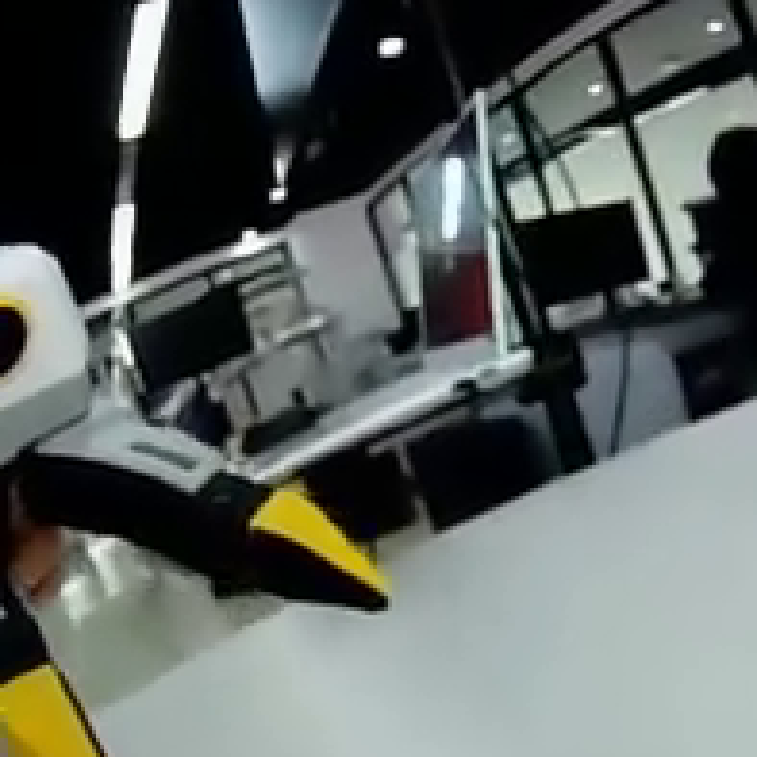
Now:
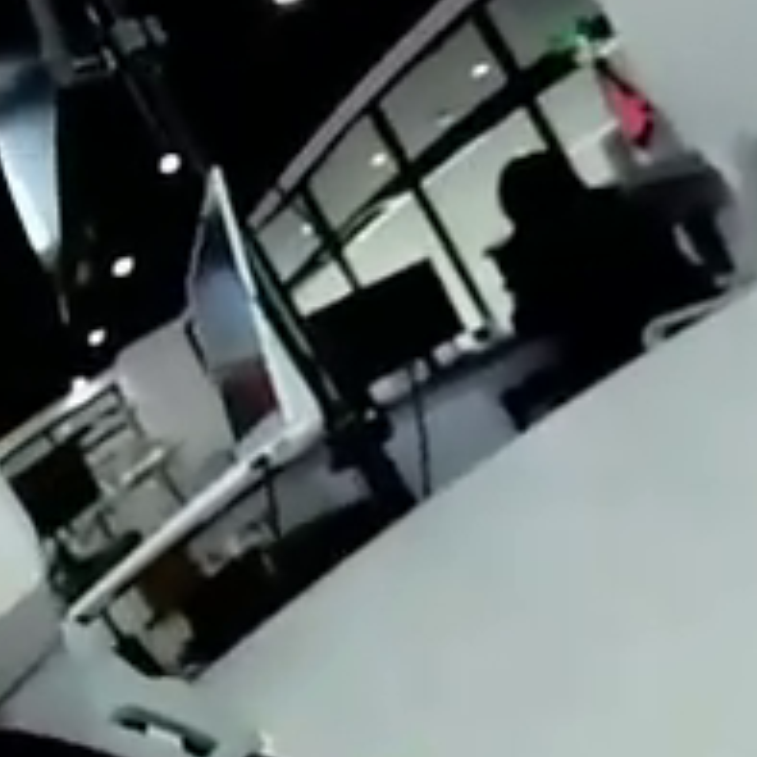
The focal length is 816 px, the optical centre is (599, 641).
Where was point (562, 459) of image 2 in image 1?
[754, 448]
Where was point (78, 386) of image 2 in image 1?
[248, 236]
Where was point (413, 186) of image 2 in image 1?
[625, 120]
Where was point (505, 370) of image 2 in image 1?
[685, 330]
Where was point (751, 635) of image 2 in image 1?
out of view
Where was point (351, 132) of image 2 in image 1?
[576, 56]
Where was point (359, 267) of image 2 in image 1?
[557, 189]
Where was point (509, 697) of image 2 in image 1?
[697, 691]
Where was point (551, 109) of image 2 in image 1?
out of view
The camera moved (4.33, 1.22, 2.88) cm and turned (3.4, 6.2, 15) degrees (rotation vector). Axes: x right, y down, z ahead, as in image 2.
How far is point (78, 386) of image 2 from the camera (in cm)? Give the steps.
In image 1: (248, 236)
Lens distortion: too large to triangulate
Depth by eye ≈ 420.4 cm
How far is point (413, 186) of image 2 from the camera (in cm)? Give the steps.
In image 1: (625, 120)
Lens distortion: too large to triangulate
Depth by eye ≈ 378.3 cm
